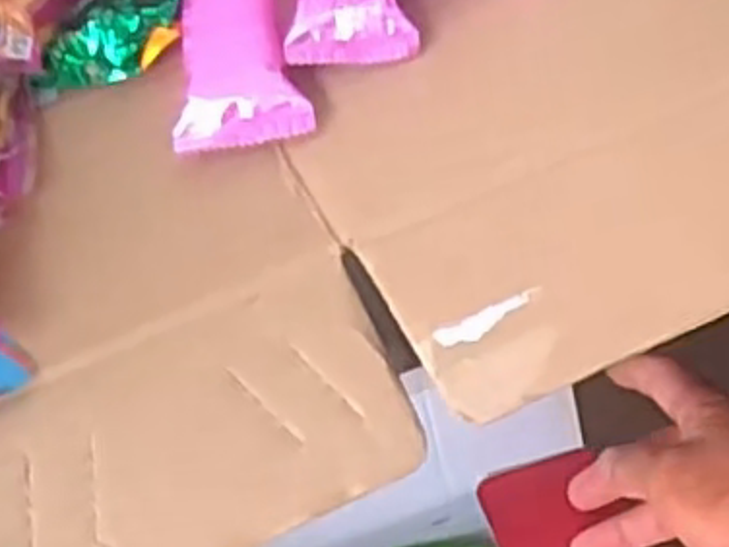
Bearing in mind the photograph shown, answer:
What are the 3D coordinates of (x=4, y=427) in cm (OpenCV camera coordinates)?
(-10.7, 4.6, 34.4)

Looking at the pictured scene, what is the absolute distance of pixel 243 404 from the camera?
35.6 centimetres

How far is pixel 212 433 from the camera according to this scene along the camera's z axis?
0.354 metres

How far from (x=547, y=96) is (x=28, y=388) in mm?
192

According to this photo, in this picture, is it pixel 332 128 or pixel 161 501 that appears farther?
pixel 332 128

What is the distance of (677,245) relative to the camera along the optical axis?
0.363 metres

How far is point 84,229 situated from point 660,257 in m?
0.182

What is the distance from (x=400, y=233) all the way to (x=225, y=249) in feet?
0.184

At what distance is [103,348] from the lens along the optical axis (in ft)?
1.168

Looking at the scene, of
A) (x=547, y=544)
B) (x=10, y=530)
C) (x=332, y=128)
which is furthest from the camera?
(x=547, y=544)

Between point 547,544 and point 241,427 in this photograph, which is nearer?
point 241,427

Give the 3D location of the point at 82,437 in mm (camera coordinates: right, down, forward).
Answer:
(-85, 49, 348)

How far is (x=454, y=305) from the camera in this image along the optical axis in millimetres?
360

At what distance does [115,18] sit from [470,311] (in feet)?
0.521

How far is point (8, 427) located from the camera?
0.345 m

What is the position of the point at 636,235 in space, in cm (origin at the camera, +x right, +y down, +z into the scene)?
(8.5, -1.2, 36.5)

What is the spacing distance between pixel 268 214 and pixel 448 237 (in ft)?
0.193

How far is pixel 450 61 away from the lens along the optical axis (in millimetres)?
403

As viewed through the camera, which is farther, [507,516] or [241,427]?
[507,516]

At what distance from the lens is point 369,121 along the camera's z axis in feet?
1.289

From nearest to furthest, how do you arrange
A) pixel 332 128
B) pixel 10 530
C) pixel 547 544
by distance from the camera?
pixel 10 530 < pixel 332 128 < pixel 547 544

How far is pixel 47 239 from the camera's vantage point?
373 millimetres

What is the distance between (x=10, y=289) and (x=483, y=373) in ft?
0.489
